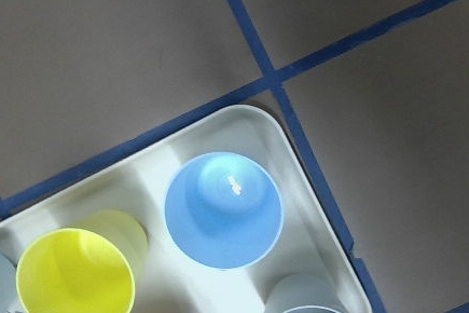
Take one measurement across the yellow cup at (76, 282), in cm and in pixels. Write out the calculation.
Actual size ≈ 8.6 cm
Endpoints: (24, 305), (146, 254)
Size in the image = √((146 - 24)² + (305 - 254)²) = 132 px
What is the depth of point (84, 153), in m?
0.39
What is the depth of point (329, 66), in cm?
38.2
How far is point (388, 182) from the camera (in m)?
0.40
